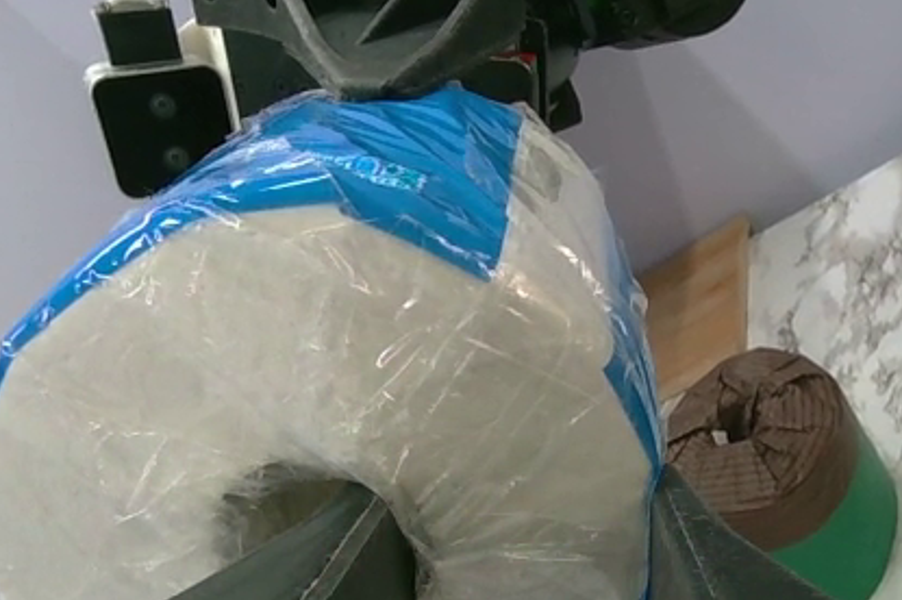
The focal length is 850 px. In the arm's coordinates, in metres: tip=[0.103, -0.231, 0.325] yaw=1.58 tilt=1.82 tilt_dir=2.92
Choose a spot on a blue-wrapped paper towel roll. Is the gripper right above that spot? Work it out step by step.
Blue-wrapped paper towel roll: at (383, 294)
Where the gripper would land: (538, 487)
Error right in the image: about 0.016 m, ignoring height (the point only appears left of the landing spot because of the viewpoint)
Error up in the image: about -0.017 m, ignoring height (the point only appears above the landing spot because of the viewpoint)
Image right, in the arm's axes = (cos(yaw), sin(yaw)) = (cos(1.58), sin(1.58)) = (-0.009, 1.000)
Image up, in the arm's axes = (-sin(yaw), cos(yaw)) = (-1.000, -0.009)
Move = error right * image right + error up * image up = 0.016 * (-0.009, 1.000) + (-0.017) * (-1.000, -0.009) = (0.017, 0.016) m
New position = tip + move = (0.103, -0.231) + (0.017, 0.016) = (0.120, -0.215) m
Distance to move = sqrt(0.017^2 + 0.016^2) = 0.023 m
Lined up (within 0.02 m)? 0.023 >= 0.02, so no
